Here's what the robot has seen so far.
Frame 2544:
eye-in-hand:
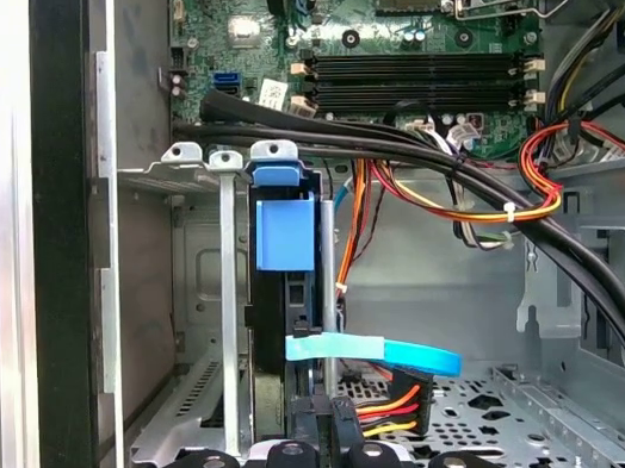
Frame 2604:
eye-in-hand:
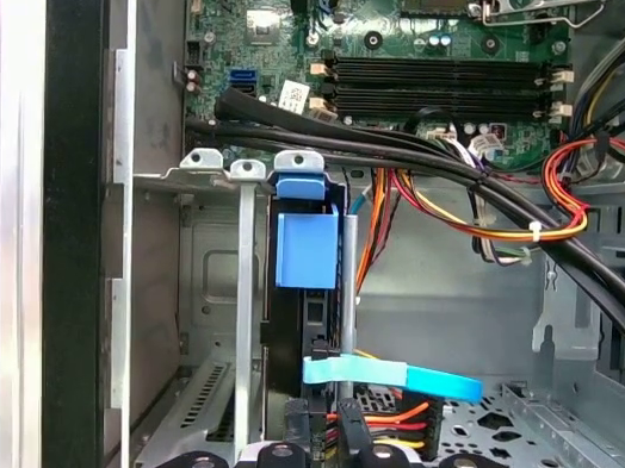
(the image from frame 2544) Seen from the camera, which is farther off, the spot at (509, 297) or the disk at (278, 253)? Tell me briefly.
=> The spot at (509, 297) is more distant.
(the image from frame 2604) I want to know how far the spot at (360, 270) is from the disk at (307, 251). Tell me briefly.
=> They're about 9.4 cm apart.
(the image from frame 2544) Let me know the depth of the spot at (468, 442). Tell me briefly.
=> Somewhere near 23.5 cm.
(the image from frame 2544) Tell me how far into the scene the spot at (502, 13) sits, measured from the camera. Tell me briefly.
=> It's 30.4 cm away.
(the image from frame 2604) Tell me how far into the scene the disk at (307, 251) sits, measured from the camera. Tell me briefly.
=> Depth: 16.6 cm.
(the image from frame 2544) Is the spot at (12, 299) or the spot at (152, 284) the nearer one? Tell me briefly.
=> The spot at (152, 284).
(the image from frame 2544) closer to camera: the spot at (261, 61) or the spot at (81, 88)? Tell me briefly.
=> The spot at (81, 88) is nearer.
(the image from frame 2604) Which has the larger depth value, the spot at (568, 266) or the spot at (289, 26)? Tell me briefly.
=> The farther one is the spot at (289, 26).
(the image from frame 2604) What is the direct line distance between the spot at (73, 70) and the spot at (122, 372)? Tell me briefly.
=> Roughly 10.0 cm in a straight line.
